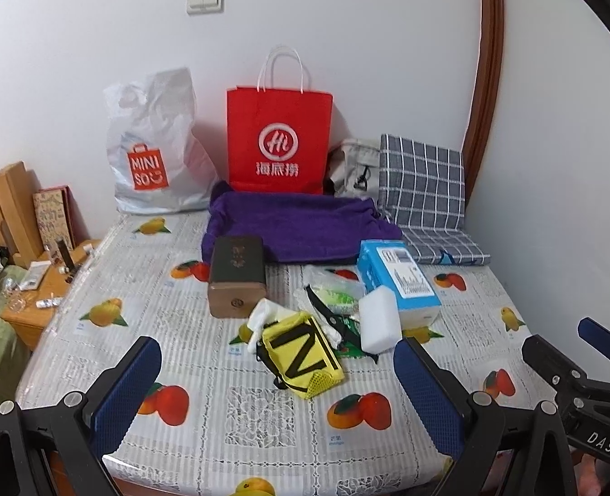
### Which is closer: the bedside stand at x=43, y=294, the green plastic packet at x=334, y=296?
A. the green plastic packet B. the bedside stand
A

### Estimate the camera's range to the surface at x=263, y=111.
A. 541 mm B. 308 mm C. 175 mm D. 99 mm
A

### Please give distance of the white MINISO bag at x=154, y=149 from the red paper bag at x=278, y=142.
A. 268 mm B. 122 mm
A

### The white sponge block at x=379, y=324 or the purple towel at x=297, y=226: which one is farther away from the camera?
A. the white sponge block B. the purple towel
B

### What distance is the table at x=201, y=403 from the camera at?
A. 274 mm B. 584 mm
A

